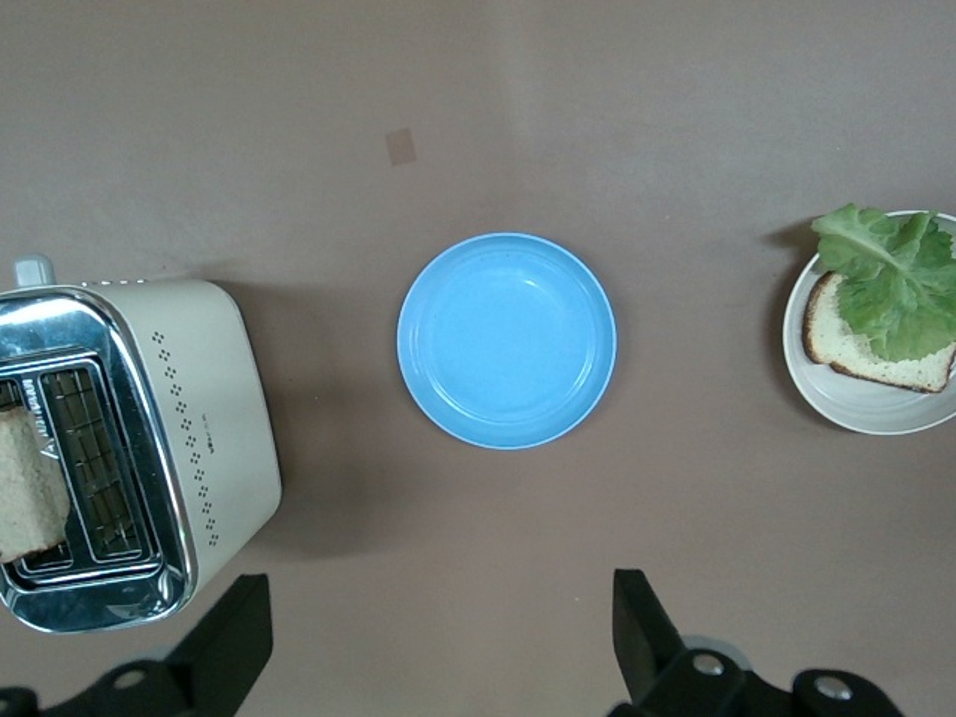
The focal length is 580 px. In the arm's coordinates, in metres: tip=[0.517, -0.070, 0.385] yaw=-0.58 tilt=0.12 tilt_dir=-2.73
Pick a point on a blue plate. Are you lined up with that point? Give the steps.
Blue plate: at (505, 321)
Going straight down, the gripper lands at: (498, 352)
Gap right in the picture ~ 0.007 m
Gap up in the picture ~ 0.028 m
Picture right, in the arm's axes = (cos(yaw), sin(yaw)) = (cos(-0.58), sin(-0.58)) = (0.836, -0.548)
Picture up, in the arm's axes = (-sin(yaw), cos(yaw)) = (0.548, 0.836)
Move = gap right * picture right + gap up * picture up = 0.007 * (0.836, -0.548) + 0.028 * (0.548, 0.836) = (0.021, 0.020) m
Goal = tip + move = (0.517, -0.070) + (0.021, 0.020) = (0.538, -0.050) m
Length of the move = sqrt(0.021**2 + 0.020**2) = 0.029 m
Lined up (within 0.02 m)? 0.029 >= 0.02, so no
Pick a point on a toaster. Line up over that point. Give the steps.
Toaster: at (135, 374)
Going straight down, the gripper lands at: (498, 352)
Gap right in the picture ~ -0.238 m
Gap up in the picture ~ 0.018 m (measured in the arm's xy plane; from this camera angle, the point appears below the landing spot)
Picture right, in the arm's axes = (cos(yaw), sin(yaw)) = (cos(-0.58), sin(-0.58)) = (0.836, -0.548)
Picture up, in the arm's axes = (-sin(yaw), cos(yaw)) = (0.548, 0.836)
Move = gap right * picture right + gap up * picture up = -0.238 * (0.836, -0.548) + 0.018 * (0.548, 0.836) = (-0.189, 0.145) m
Goal = tip + move = (0.517, -0.070) + (-0.189, 0.145) = (0.328, 0.075) m
Length of the move = sqrt((-0.189)**2 + 0.145**2) = 0.238 m
Lined up before moving (within 0.02 m)? 0.238 >= 0.02, so no
